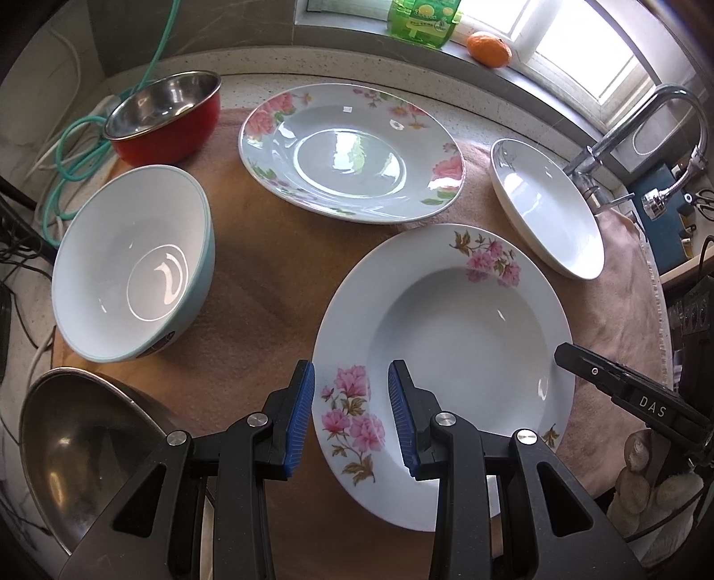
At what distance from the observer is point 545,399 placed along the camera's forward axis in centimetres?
15.6

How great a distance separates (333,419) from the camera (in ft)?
0.415

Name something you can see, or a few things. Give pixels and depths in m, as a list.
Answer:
- pink-flower plate (446, 352): 0.165 m
- blue bowl (133, 263): 0.127 m
- floral plate (352, 152): 0.212 m

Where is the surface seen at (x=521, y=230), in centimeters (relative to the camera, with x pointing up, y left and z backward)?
(5.5, -14.5, -19.7)

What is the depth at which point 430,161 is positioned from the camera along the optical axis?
0.205m

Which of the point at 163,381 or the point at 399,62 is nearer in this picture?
the point at 163,381

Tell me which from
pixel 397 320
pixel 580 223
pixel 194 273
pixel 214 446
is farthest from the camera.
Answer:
pixel 580 223

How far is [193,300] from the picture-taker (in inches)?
4.20

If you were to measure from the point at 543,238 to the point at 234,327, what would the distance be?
0.955 ft

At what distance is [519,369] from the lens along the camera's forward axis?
0.168 meters

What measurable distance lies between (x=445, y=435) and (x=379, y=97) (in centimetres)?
28.0

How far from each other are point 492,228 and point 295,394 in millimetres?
212

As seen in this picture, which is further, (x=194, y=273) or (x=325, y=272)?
(x=325, y=272)

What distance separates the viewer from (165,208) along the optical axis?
12.4 centimetres

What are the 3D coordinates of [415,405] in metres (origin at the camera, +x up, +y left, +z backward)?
(-0.037, -0.021, -0.085)

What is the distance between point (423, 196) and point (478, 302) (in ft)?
0.279

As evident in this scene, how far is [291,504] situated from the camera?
127 millimetres

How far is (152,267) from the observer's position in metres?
0.132
